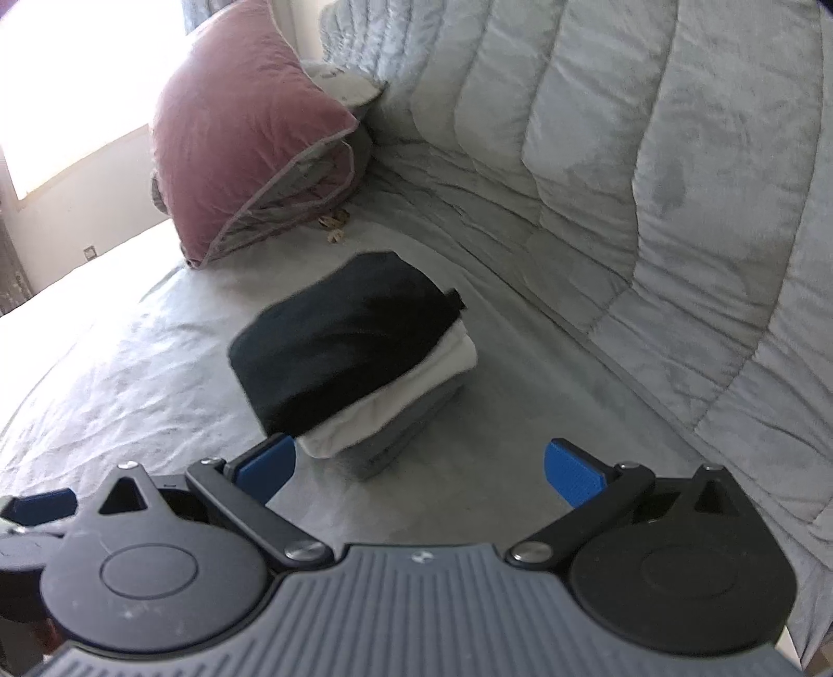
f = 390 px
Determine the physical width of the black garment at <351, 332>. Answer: around 17.0 cm
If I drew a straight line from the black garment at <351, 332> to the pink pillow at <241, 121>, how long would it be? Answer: around 46.0 cm
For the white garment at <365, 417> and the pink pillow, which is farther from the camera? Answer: the pink pillow
